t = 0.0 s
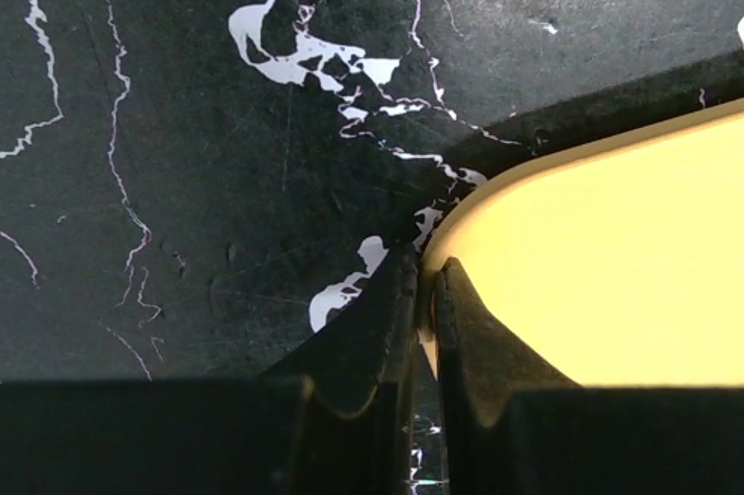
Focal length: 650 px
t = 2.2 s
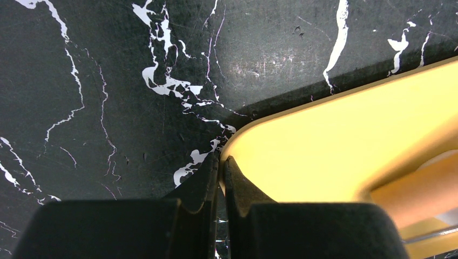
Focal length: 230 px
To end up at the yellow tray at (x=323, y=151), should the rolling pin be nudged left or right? Left.
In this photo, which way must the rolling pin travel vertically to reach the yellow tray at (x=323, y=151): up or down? Up.
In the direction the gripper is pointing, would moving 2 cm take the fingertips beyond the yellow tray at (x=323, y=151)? Yes.
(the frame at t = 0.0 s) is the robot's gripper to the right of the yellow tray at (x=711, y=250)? No.
